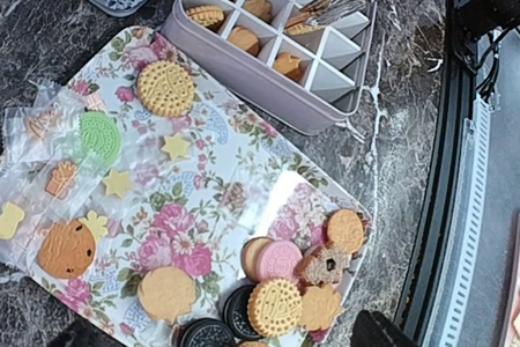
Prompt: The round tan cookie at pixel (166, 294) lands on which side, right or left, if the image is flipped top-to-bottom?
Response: Left.

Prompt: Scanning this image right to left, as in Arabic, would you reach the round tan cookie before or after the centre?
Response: After.

